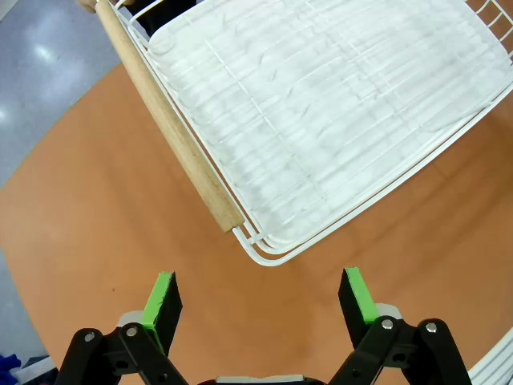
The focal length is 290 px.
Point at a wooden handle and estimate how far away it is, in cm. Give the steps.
Pixel: (169, 129)
Opposite edges: (155, 121), (174, 110)
Size in the image = sqrt((174 - 155)^2 + (121 - 110)^2) = 22 px
Real size: about 1.4 cm
Distance = focal length * real size / size in the image = 290 * 1.4 / 22 = 18.5 cm
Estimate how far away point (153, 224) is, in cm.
31.3
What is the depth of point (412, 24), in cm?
29.1
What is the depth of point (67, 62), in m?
1.277
